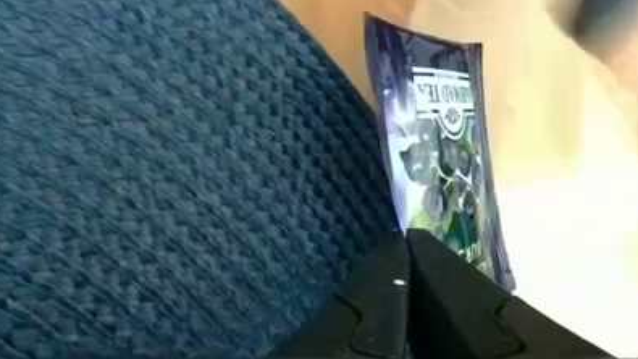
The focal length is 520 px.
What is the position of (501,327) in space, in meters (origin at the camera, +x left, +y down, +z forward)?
(-0.023, 0.019, 0.065)

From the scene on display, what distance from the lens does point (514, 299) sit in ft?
0.240

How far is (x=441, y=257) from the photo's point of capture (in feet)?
0.294

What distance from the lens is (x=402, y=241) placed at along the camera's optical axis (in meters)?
0.099

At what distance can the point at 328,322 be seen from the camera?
6.7 cm

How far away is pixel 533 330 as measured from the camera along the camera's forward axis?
64 millimetres

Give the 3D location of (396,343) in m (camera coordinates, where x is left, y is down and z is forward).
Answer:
(-0.009, 0.020, 0.063)

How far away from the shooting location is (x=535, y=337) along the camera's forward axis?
2.46 inches

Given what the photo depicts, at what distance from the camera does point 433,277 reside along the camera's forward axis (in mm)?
82

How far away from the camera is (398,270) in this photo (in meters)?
0.086

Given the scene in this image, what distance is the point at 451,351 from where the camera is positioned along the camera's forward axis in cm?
7.1
